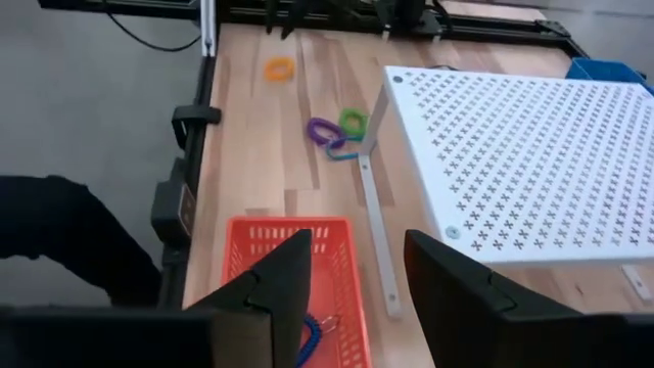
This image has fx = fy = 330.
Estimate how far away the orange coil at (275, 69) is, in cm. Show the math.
Real size ≈ 4.6 cm
Opposite edges: (265, 69), (293, 69)
Apparent size = 293 - 265 = 28 px
Distance = focal length × real size / apparent size = 330 × 4.6 / 28 = 54.2 cm
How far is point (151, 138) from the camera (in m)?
1.55
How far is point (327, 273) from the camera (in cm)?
33.6
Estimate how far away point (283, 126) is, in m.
0.46
